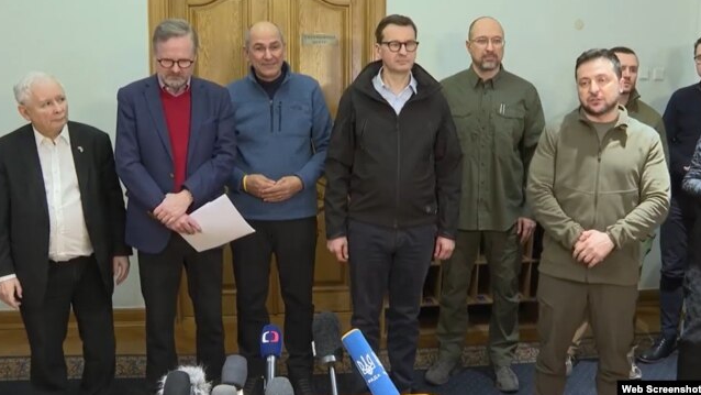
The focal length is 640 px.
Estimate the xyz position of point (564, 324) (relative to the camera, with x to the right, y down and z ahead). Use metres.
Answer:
(0.79, 0.47, 2.37)

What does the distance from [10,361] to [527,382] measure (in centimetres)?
250

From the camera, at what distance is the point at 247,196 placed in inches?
103

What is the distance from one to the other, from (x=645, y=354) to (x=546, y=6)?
200 cm

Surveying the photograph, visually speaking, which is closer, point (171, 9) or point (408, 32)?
point (408, 32)

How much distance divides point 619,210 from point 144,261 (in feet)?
5.88

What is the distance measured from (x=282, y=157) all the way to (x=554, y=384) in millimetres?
1379

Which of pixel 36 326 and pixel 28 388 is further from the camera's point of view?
pixel 28 388

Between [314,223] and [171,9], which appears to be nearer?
[314,223]

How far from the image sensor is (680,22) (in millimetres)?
3867

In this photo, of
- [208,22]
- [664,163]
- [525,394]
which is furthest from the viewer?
[208,22]

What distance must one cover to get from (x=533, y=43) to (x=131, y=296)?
274 centimetres

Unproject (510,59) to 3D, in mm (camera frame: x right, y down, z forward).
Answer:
(929, -799, 3727)

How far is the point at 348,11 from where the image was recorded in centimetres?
360

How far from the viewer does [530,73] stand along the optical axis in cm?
376

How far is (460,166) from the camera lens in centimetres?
263

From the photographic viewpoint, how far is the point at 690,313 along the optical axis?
2.29 metres

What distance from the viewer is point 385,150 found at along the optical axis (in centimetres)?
248

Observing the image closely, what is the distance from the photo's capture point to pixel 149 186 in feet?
7.73

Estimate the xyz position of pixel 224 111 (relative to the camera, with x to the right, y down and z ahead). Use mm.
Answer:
(-491, -335, 2500)

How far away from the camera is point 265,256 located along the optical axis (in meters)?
2.67

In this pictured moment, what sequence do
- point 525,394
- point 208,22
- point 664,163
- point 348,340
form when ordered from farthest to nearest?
1. point 208,22
2. point 525,394
3. point 664,163
4. point 348,340

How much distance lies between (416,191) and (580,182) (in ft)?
1.98
